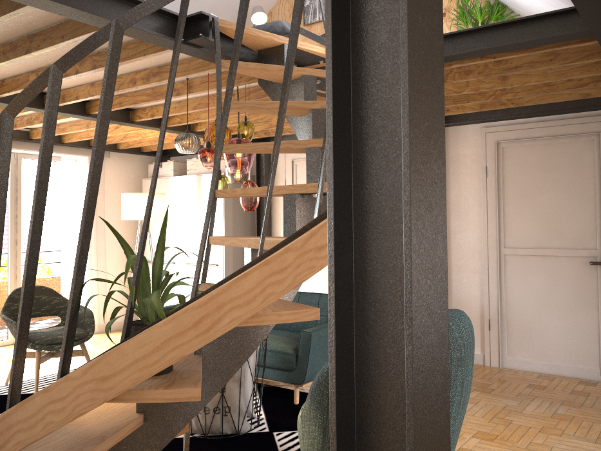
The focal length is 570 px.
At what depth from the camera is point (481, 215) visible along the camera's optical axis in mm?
5577

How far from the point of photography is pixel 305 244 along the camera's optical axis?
190 centimetres

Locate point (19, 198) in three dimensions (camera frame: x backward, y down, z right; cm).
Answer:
(-677, -32, -333)

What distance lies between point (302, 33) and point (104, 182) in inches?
177

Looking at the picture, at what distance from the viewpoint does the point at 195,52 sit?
3139 millimetres

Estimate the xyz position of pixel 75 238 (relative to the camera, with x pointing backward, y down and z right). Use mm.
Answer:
(-7103, 162, -2789)

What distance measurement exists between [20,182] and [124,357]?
5802 mm

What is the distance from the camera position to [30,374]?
17.7 feet

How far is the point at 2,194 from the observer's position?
200 centimetres

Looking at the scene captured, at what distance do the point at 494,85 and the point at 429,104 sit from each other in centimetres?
368

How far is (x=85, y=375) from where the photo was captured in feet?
5.88

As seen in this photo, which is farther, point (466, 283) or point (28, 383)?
point (466, 283)

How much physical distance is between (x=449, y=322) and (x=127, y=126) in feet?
15.0

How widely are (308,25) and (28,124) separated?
330cm

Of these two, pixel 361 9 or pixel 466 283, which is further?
pixel 466 283

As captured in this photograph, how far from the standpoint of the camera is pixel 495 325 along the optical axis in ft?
18.0

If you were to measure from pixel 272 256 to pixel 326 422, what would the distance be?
1.14m

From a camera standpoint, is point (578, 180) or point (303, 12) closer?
point (578, 180)

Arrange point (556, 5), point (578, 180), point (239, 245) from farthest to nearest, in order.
point (578, 180) > point (556, 5) > point (239, 245)

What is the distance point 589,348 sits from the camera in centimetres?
503

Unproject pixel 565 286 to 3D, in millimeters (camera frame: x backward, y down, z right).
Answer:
(-5135, 545, 2375)

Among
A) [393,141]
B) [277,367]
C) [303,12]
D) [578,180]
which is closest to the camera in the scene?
[393,141]

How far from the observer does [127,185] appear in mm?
7749
